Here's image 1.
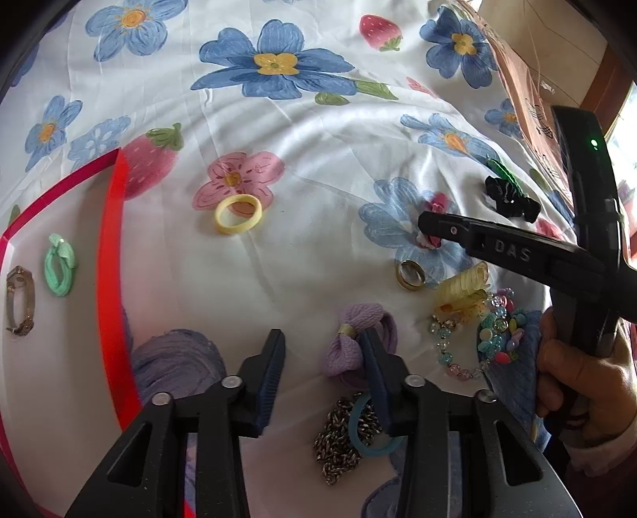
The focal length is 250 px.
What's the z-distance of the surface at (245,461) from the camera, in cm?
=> 9.4
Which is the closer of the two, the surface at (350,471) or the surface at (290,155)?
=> surface at (350,471)
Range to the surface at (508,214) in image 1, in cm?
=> 21.6
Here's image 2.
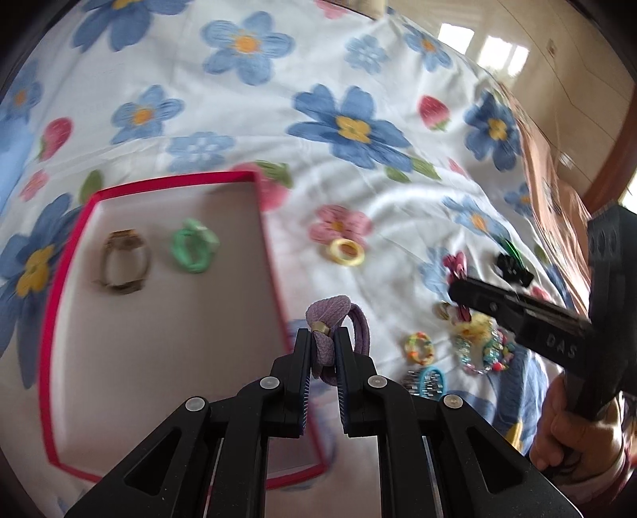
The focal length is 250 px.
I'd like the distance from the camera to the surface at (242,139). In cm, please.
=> 35.1
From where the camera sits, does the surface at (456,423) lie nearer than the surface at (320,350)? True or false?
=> true
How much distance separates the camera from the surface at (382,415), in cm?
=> 6.8
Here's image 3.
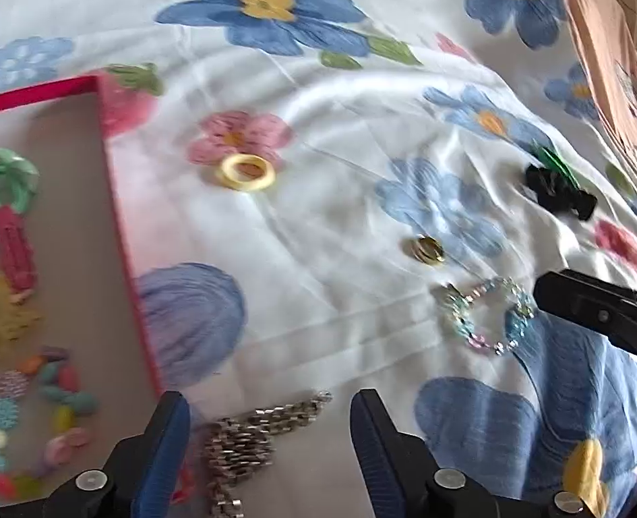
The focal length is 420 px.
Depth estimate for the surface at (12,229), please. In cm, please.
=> 17.4
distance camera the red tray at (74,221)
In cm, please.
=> 19.8
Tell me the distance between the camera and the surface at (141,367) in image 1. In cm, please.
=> 10.4
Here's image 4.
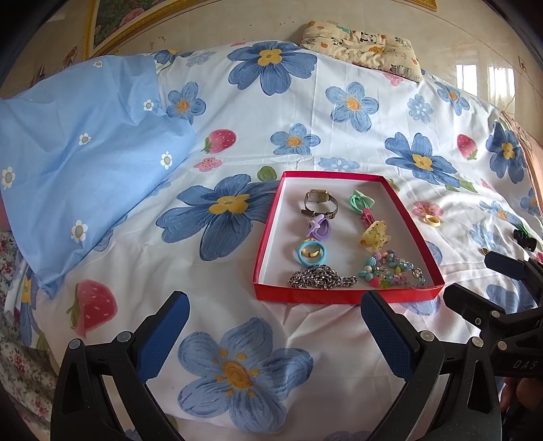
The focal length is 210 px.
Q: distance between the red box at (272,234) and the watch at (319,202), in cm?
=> 12.2
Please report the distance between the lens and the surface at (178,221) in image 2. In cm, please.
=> 22.0
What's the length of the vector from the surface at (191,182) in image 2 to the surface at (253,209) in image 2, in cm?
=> 8.5
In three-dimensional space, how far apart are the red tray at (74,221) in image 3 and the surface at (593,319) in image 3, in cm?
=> 26.3
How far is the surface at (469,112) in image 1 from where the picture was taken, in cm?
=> 44.3
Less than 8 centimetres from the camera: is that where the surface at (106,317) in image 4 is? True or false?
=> false
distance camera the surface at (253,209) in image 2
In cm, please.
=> 24.7
